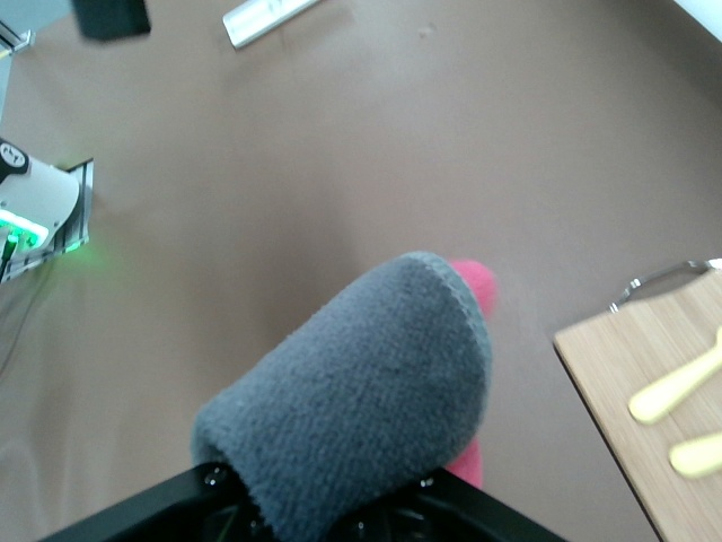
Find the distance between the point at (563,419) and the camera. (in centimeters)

40.7 cm

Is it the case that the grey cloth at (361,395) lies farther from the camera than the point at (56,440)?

no

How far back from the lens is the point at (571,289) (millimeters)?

451 mm

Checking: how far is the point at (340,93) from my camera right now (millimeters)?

677 mm

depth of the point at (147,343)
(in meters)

0.598 m

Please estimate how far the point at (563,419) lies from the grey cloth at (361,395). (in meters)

0.376 m

